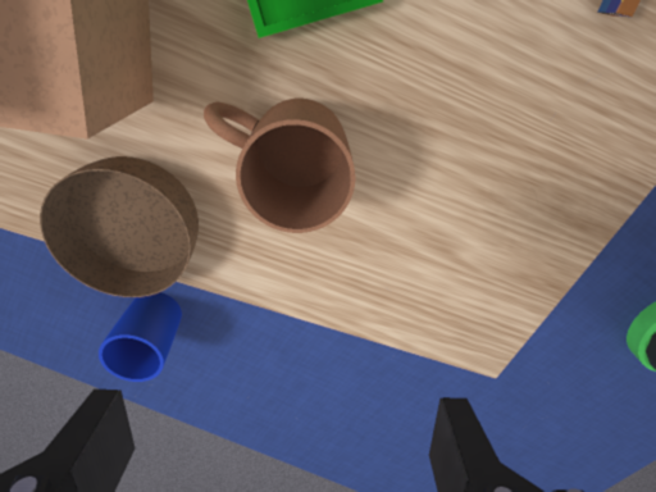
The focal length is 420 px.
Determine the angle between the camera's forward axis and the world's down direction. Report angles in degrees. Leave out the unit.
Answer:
29
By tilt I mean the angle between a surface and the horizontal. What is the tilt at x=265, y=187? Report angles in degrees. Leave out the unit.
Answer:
89
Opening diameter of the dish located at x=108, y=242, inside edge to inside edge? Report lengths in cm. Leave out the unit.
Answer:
11
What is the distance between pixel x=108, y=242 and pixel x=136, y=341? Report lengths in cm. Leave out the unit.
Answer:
10
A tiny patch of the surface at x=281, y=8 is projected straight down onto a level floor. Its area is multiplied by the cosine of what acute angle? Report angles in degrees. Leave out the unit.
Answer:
0
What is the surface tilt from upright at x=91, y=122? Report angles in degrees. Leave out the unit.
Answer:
2
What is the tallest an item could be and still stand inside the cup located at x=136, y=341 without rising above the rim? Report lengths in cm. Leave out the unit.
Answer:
6
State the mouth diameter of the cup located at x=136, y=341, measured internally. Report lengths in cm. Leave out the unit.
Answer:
5
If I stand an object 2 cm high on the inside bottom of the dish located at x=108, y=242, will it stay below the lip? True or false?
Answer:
true
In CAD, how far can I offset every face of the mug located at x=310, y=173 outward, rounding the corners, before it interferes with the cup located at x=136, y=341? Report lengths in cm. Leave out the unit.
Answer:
15
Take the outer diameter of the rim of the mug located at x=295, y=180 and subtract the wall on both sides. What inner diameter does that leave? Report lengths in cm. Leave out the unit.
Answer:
7
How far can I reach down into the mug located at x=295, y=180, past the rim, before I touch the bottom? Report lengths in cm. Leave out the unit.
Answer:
7
